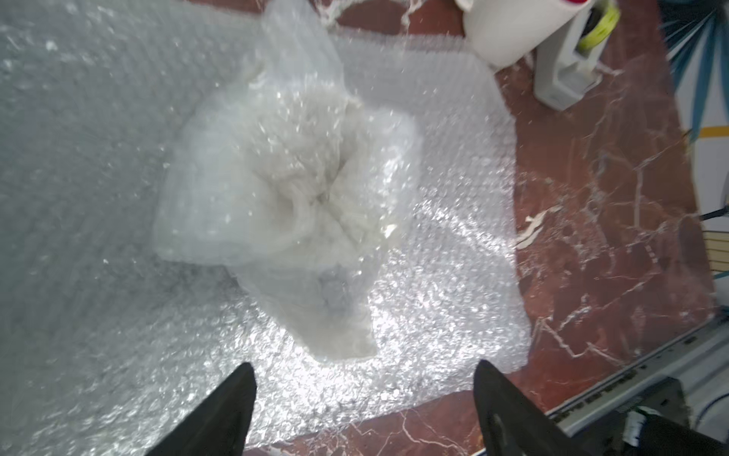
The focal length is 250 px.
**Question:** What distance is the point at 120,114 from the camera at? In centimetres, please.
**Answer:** It's roughly 18.0 centimetres from the lens.

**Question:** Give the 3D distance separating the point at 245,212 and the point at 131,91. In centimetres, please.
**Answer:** About 16.3 centimetres.

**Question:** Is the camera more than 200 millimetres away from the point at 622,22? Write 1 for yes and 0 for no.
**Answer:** 1

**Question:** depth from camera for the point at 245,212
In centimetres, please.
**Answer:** 10.7 centimetres from the camera.

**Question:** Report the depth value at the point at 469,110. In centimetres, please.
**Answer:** 27.4 centimetres.

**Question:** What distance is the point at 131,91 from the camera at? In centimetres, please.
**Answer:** It's about 18.2 centimetres away.

